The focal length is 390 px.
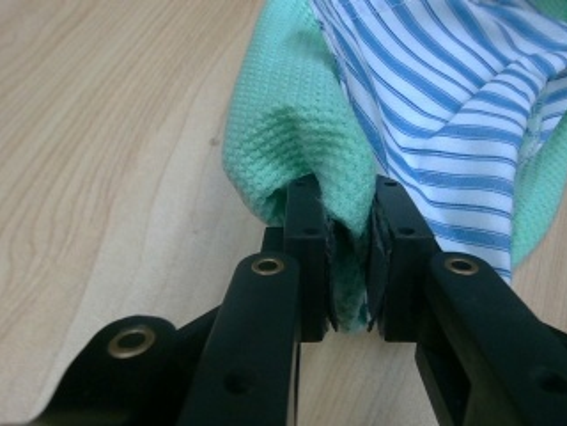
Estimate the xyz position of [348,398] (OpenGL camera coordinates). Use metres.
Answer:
(0.021, -0.060, -0.123)

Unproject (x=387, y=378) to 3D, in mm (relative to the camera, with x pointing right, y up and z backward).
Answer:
(34, -55, -124)

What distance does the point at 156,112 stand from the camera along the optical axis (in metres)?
0.176

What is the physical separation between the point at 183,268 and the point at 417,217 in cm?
9.3

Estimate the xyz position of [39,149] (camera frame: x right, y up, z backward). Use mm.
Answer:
(-102, 27, -170)

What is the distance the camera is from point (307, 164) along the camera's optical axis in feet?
0.327

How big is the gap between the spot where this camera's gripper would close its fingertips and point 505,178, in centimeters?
5.0

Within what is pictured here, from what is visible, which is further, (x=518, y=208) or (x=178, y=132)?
(x=178, y=132)

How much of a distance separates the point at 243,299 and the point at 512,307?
0.146 feet

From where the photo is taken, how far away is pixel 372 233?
9.1 centimetres

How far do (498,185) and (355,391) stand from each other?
79 millimetres

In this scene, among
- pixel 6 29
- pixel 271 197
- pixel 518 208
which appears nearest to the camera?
pixel 271 197

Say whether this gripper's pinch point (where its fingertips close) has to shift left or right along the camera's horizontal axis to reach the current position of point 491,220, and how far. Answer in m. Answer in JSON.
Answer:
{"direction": "right", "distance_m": 0.040}

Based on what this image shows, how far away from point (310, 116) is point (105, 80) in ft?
0.440

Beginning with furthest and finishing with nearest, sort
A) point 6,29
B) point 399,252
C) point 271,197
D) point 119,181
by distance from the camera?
point 6,29 > point 119,181 > point 271,197 > point 399,252

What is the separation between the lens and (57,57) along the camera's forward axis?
0.192 metres

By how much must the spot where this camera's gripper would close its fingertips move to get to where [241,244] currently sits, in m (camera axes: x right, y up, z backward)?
(-0.035, -0.010, -0.037)

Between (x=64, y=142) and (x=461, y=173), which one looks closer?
(x=461, y=173)

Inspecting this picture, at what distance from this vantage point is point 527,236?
0.449 feet

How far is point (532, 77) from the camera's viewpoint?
0.141 meters

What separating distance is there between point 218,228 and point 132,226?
0.033m

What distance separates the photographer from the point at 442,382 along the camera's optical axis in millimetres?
67

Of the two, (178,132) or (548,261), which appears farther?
(178,132)

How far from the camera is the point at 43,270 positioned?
0.147 metres

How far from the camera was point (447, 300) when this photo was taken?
0.063 metres

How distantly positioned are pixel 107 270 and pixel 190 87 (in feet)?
0.292

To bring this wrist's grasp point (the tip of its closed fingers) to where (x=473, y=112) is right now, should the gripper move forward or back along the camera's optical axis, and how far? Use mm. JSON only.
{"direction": "forward", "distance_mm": 26}
